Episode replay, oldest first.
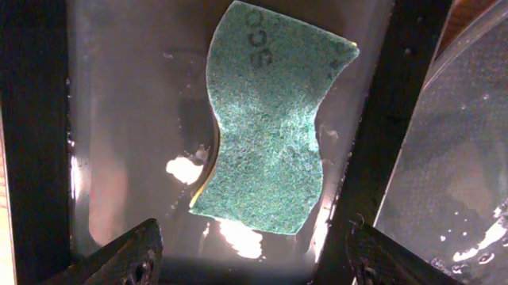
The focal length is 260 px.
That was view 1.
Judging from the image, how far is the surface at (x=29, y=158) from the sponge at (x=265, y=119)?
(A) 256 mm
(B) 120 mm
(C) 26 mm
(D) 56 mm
(B)
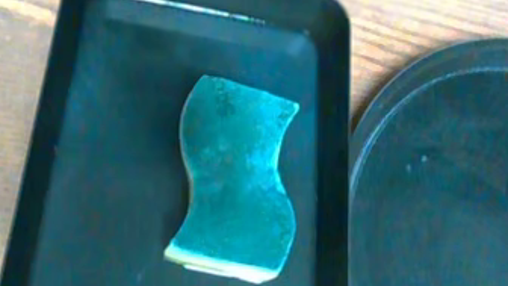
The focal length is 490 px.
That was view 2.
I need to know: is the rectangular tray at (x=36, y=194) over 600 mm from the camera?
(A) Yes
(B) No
(B)
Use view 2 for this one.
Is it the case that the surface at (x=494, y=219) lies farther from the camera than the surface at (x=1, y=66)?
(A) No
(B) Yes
(B)
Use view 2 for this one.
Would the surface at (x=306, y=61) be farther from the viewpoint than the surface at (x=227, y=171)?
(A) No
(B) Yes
(B)
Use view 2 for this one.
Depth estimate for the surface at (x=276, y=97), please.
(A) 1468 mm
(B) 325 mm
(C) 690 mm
(B)
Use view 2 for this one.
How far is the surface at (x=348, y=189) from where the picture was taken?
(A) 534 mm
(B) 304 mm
(B)
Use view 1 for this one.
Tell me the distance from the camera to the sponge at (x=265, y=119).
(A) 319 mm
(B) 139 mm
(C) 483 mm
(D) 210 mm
(B)
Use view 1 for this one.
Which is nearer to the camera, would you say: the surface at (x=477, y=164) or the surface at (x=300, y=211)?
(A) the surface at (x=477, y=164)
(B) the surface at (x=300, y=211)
(B)
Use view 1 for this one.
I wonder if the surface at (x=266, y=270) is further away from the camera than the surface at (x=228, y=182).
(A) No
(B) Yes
(B)
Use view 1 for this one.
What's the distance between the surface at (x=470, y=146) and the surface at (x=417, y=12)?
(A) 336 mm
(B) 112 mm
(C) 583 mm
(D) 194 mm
(B)
